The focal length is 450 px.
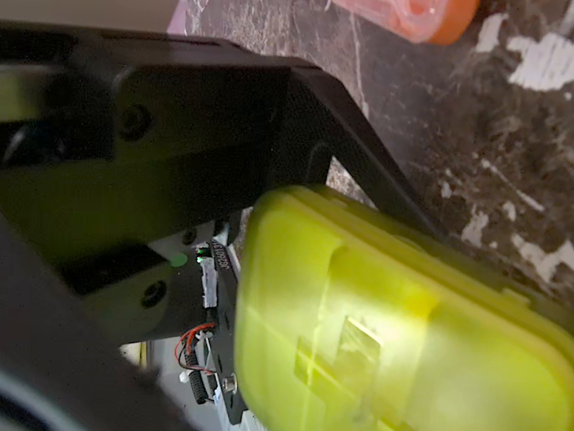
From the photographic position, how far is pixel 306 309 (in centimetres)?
11.4

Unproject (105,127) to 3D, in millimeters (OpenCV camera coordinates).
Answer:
(-33, -16, 102)

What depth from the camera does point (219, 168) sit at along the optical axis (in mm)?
137

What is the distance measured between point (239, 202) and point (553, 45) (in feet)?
0.323

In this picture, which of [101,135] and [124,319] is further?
[124,319]

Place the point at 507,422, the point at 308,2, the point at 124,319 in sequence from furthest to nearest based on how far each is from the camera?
the point at 308,2
the point at 124,319
the point at 507,422

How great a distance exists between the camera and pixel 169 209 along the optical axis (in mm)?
131

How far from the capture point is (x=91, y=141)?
0.346ft

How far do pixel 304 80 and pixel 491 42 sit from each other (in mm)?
52

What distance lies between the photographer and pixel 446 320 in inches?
3.36

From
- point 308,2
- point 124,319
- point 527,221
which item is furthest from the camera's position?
point 308,2

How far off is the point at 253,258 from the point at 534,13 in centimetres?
9.1

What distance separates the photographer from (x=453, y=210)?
0.403ft

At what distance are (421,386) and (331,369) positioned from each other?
0.083 ft

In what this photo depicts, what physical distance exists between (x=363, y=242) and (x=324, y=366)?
0.032 metres

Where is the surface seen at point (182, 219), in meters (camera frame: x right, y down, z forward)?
(-0.026, 0.001, 0.136)

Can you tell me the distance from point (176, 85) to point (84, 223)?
3.6 cm

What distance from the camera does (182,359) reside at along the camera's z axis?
373 millimetres

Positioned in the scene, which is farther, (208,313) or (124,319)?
(208,313)

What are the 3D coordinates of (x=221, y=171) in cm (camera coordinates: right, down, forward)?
(-1.6, -1.1, 13.7)

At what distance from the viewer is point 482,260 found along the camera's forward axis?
0.112 metres

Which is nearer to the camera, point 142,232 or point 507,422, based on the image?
point 507,422

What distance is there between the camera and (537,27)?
94mm
